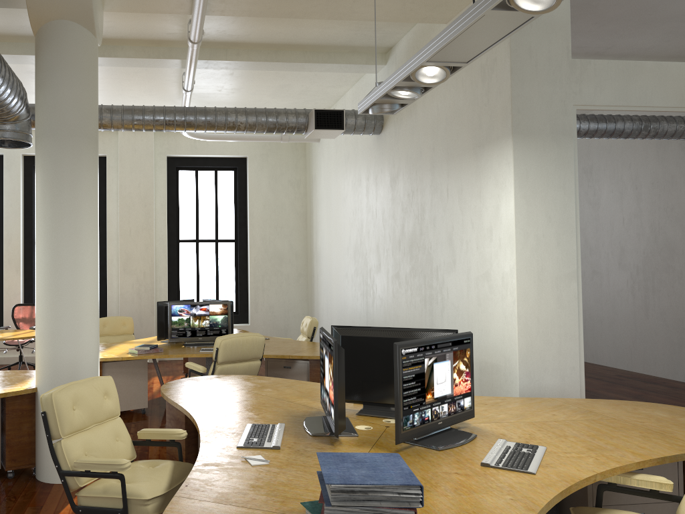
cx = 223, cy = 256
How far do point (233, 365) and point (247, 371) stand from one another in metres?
0.23

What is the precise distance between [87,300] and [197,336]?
2.86 meters

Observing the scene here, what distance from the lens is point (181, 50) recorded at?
7311 mm

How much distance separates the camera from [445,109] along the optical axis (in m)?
6.02

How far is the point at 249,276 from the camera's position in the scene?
1162cm

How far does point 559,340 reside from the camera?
487cm

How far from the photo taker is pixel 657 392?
7938mm

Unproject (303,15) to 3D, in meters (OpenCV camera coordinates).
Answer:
(0.77, -2.34, 5.73)

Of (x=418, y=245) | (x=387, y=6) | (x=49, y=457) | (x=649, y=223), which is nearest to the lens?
(x=49, y=457)

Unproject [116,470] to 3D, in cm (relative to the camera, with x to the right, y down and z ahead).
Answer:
(-55, 109, 304)

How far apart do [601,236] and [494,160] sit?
661cm

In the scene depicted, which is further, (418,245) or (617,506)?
(418,245)

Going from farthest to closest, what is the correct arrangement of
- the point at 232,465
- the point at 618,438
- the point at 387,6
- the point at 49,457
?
1. the point at 387,6
2. the point at 49,457
3. the point at 618,438
4. the point at 232,465

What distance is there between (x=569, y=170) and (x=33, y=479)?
5.08 metres

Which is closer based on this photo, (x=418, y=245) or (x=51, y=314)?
(x=51, y=314)

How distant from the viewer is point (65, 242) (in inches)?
187

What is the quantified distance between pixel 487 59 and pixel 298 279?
6.87 m

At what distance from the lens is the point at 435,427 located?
3.19 meters

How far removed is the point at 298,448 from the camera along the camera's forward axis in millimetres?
3069

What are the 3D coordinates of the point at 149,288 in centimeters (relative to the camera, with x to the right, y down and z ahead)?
(-140, 58, 1116)

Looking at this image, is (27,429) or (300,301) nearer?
(27,429)

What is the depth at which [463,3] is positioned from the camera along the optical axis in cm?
551

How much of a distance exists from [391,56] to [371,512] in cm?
660
